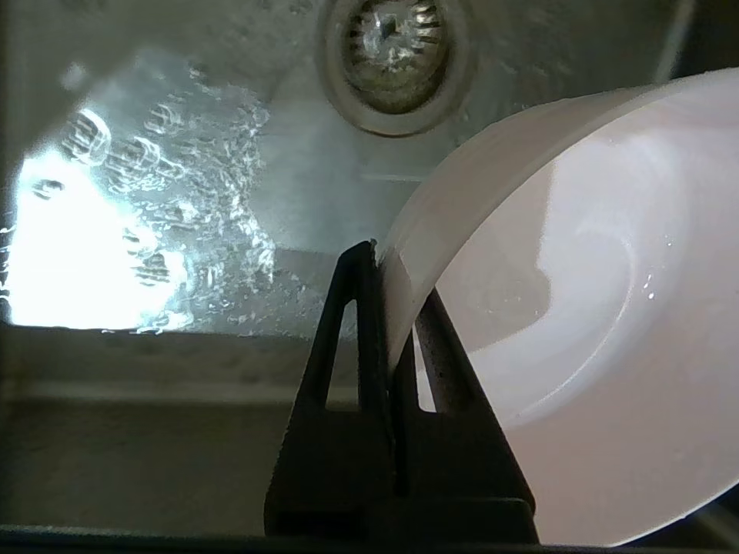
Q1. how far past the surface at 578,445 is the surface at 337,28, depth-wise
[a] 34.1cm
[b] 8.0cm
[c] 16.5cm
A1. [c]

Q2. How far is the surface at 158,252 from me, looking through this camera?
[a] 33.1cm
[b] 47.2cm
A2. [a]

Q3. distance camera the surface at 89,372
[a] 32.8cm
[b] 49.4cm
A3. [a]

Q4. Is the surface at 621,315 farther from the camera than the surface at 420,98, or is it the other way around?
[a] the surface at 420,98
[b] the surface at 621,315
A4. [a]

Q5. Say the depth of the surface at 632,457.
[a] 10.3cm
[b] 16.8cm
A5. [b]

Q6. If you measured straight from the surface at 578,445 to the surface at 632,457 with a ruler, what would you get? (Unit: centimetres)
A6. 1.6cm

